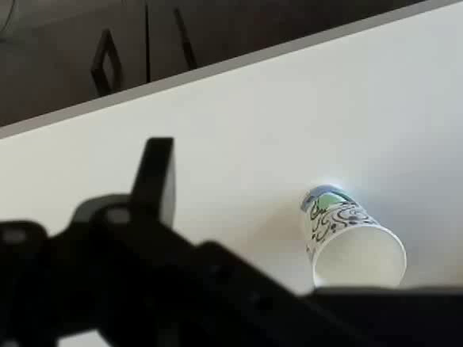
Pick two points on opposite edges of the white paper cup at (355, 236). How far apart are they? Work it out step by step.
Physical size: about 8.7 cm
Edge pixels: (303, 236), (396, 236)
Size in the image = 396 - 303 = 93 px
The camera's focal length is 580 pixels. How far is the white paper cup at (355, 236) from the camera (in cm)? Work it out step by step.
Distance from the camera = focal length * physical size / size in the image = 580 * 8.7 / 93 = 54.3 cm
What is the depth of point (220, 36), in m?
1.169
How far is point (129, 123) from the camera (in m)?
0.576
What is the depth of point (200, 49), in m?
1.136
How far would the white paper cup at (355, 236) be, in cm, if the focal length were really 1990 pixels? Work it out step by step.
Distance from the camera = focal length * physical size / size in the image = 1990 * 8.7 / 93 = 186.2 cm
